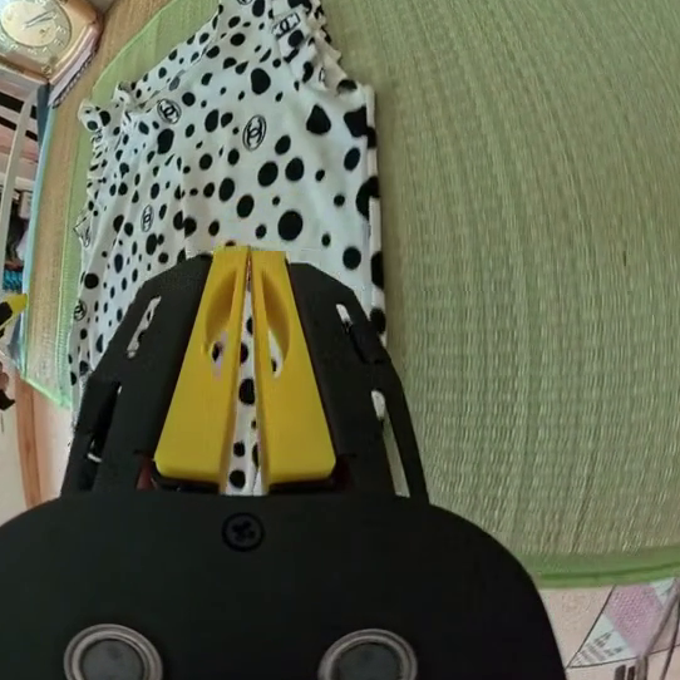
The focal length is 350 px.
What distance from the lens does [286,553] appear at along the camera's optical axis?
50 mm

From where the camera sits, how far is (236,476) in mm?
300

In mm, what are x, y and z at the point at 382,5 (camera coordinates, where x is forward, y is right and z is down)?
(233, 62, -295)

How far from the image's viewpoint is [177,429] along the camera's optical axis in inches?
2.58

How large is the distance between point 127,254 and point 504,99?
0.492 meters

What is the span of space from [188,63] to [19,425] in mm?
3292

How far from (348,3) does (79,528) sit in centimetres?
41.5

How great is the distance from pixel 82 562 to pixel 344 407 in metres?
0.057

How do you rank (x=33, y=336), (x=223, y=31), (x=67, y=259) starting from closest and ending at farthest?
(x=223, y=31), (x=67, y=259), (x=33, y=336)

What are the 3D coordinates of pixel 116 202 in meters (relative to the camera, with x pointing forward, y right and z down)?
(0.438, -0.341, -0.204)

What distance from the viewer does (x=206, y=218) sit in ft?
1.138

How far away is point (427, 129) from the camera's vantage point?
0.766ft

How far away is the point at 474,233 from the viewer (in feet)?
0.744

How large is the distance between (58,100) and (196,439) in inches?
46.33

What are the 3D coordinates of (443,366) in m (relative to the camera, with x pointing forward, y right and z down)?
(0.239, 0.069, 0.019)

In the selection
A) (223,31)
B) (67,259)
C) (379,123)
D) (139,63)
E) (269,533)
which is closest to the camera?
(269,533)

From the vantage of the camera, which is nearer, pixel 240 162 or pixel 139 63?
pixel 240 162

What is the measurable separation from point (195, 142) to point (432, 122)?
0.286m

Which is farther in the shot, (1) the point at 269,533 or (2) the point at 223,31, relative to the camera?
(2) the point at 223,31

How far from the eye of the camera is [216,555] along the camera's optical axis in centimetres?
4.7

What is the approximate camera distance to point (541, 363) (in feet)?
0.690

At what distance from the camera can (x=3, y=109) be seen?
641mm
